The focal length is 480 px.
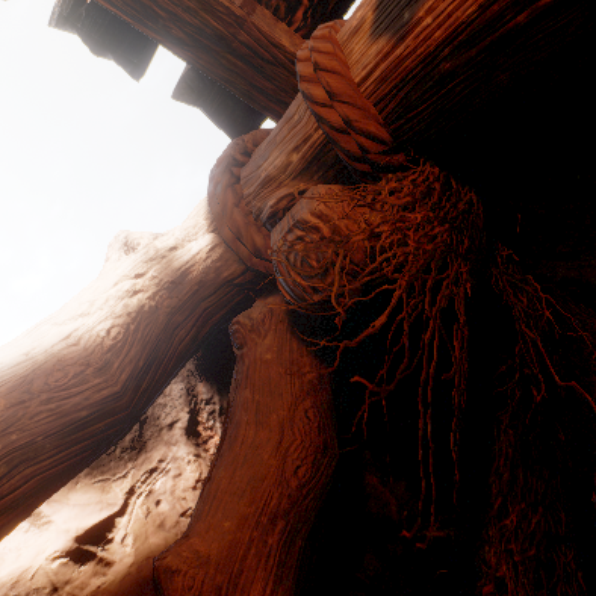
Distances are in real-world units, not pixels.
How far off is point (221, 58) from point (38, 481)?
1269 mm

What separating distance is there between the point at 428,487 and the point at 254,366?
2.75ft

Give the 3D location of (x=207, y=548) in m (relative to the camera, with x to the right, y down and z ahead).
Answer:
(-0.21, 0.58, 1.25)

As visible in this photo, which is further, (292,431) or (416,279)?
(292,431)

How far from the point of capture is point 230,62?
1512mm

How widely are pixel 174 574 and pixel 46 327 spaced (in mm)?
684

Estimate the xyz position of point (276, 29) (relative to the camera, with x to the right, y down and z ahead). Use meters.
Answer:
(-0.07, -0.84, 1.43)

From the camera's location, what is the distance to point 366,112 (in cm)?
107

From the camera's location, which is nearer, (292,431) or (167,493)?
(292,431)

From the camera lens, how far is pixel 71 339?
132 cm

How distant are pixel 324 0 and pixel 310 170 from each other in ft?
1.84

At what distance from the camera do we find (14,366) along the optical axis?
125 cm

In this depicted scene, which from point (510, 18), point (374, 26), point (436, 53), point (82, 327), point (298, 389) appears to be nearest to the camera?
point (510, 18)

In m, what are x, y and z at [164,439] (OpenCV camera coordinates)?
(-0.46, 0.49, 1.84)

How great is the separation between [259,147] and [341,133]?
505 millimetres

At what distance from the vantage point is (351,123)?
109 centimetres

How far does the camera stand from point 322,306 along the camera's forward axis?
1.33 m

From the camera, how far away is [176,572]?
120 centimetres

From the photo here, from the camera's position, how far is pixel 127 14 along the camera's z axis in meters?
1.45

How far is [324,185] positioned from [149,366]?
0.71 metres

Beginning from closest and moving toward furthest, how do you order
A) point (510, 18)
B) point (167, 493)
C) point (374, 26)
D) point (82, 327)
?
point (510, 18), point (374, 26), point (82, 327), point (167, 493)

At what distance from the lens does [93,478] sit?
1.69m

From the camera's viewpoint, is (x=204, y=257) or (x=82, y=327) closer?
(x=82, y=327)
